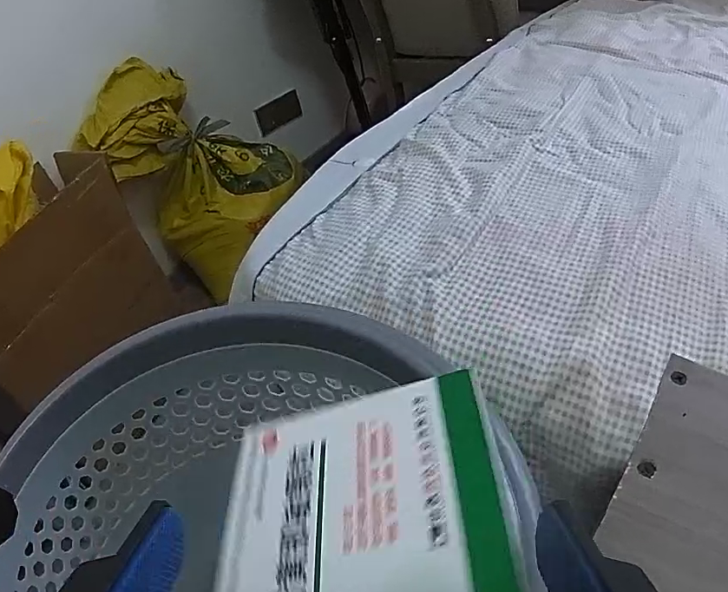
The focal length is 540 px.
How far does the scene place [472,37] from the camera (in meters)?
1.055

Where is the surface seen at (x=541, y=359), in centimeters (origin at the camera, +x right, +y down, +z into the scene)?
(11.9, 4.0, 34.1)

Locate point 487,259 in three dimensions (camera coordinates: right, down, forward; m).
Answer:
(0.099, -0.031, 0.425)

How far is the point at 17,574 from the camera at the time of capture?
204 mm

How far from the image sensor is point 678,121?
54.2 cm

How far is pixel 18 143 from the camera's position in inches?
28.42

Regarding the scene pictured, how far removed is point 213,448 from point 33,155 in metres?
1.012

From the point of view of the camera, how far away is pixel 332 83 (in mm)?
1636

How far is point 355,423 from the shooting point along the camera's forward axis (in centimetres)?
15.0

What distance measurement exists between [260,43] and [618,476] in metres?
1.448

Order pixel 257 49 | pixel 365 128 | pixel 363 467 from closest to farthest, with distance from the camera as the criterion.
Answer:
1. pixel 363 467
2. pixel 257 49
3. pixel 365 128

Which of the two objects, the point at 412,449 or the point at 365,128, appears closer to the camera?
the point at 412,449

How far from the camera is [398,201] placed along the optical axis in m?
0.505

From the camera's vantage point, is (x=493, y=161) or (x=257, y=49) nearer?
(x=493, y=161)

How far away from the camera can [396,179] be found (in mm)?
539

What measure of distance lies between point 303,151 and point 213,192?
0.530 meters

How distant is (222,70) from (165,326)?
1268 millimetres

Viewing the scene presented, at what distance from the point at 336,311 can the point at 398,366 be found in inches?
1.68

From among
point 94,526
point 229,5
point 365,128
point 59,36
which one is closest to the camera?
point 94,526

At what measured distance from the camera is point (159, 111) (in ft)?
3.553

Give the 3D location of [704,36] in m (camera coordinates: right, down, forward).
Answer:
(0.634, -0.526, 0.779)

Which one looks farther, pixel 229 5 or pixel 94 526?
pixel 229 5

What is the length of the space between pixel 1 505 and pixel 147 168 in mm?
1104
